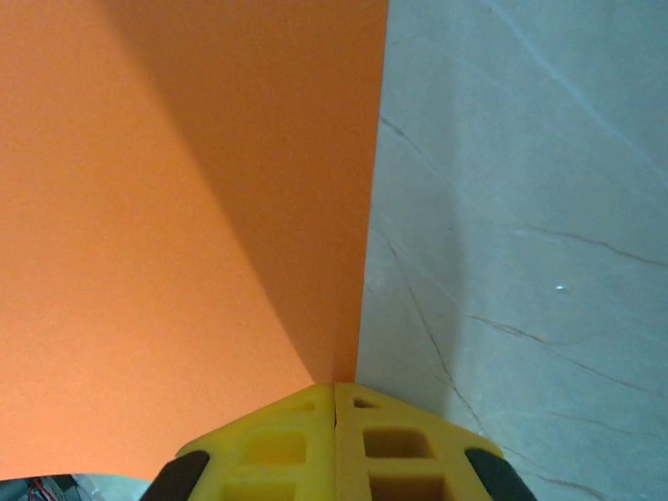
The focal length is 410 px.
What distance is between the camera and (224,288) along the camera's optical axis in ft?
0.302

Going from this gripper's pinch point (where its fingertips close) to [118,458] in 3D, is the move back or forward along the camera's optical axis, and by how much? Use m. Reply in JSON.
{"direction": "forward", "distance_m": 0.051}

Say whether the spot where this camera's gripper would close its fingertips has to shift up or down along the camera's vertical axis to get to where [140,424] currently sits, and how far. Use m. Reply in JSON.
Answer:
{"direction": "down", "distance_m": 0.019}

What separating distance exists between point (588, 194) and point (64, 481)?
0.453 metres

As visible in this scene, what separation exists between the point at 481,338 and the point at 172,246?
68 mm

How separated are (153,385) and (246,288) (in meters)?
0.052

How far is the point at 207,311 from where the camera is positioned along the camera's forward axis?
0.097m

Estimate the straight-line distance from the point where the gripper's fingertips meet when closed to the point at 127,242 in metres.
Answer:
0.062

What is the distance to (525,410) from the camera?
6.6 centimetres

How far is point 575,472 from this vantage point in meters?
0.065

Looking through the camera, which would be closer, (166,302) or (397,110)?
(397,110)

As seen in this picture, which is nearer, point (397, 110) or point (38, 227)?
point (397, 110)

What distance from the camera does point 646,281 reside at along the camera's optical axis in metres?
0.050

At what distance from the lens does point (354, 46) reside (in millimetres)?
61

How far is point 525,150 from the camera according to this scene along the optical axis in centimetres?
5.3

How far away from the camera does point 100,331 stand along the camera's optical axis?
0.376ft

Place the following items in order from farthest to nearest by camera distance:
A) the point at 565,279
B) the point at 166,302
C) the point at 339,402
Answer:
the point at 166,302 → the point at 339,402 → the point at 565,279

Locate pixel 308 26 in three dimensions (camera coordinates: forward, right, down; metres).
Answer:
(0.063, -0.003, -0.035)

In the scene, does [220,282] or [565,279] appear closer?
[565,279]

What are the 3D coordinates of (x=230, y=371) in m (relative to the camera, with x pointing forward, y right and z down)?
(0.103, -0.025, 0.030)

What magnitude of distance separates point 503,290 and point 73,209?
9.8 cm

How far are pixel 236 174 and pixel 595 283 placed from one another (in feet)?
0.204

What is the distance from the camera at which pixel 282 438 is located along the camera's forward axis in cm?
7.2

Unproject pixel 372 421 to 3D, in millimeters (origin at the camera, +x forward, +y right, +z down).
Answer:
(73, 8, 30)

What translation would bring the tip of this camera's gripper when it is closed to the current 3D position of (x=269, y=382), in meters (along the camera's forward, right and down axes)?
(0.006, -0.016, -0.003)

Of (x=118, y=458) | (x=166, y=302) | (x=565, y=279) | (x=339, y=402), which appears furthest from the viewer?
(x=118, y=458)

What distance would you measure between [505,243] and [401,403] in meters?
0.038
